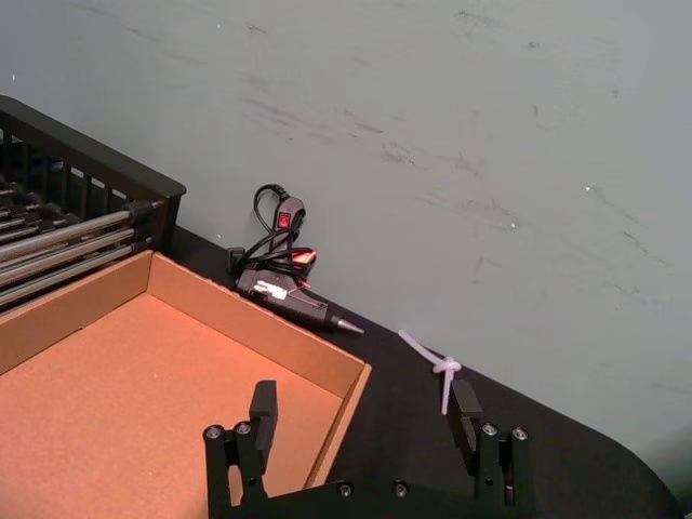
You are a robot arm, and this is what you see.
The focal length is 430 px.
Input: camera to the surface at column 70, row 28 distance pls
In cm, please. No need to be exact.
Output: The surface at column 70, row 28 has a depth from the camera of 43 centimetres.
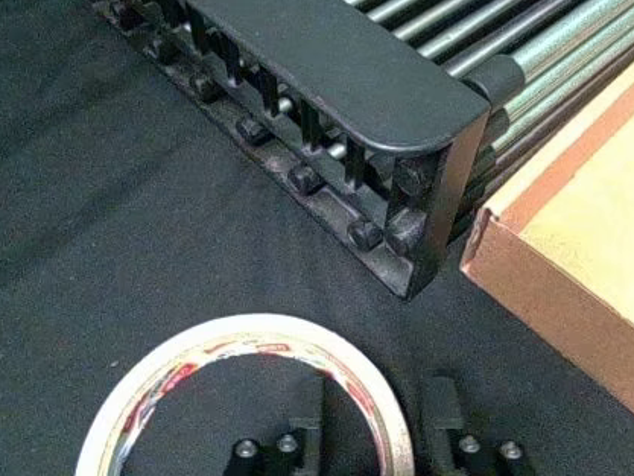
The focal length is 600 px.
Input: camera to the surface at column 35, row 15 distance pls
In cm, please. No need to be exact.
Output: The surface at column 35, row 15 has a depth from the camera of 29 centimetres.
